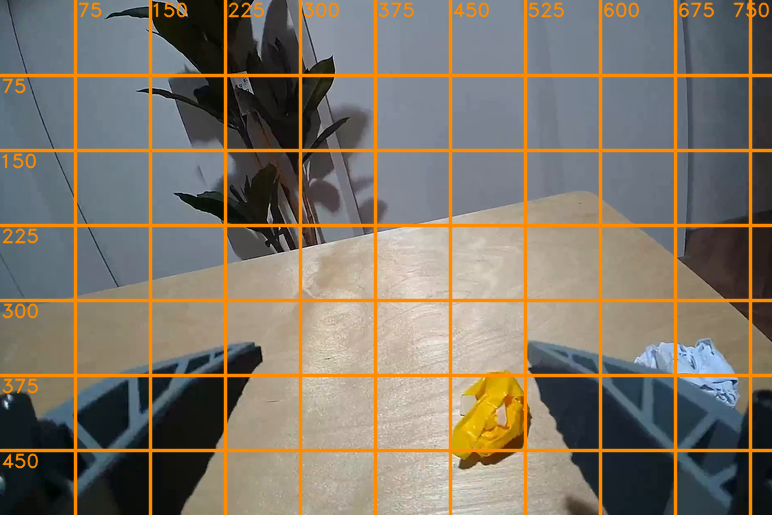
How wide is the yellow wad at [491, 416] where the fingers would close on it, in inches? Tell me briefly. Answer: Close to 1.8 inches.
